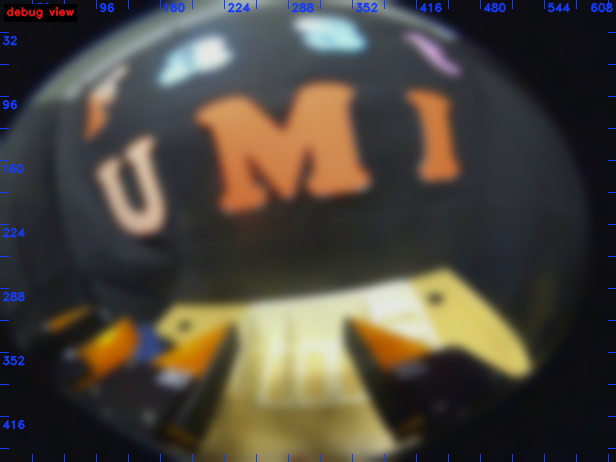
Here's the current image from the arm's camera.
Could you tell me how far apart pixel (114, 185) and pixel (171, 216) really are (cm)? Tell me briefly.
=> 23.4 cm or so.
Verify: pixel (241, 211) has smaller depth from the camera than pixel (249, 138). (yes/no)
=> no
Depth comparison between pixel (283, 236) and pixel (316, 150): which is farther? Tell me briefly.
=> Pixel (283, 236) is deeper.
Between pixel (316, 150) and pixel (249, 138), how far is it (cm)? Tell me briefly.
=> Looks like 13.4 cm.
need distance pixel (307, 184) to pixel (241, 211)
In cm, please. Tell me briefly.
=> Around 15.5 cm.
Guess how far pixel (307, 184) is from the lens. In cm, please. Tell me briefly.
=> 40.2 cm from the camera.
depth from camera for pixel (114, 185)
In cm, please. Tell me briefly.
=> The camera is 36.9 cm from pixel (114, 185).
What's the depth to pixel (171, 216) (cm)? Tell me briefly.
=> Pixel (171, 216) sits about 42.2 cm away.
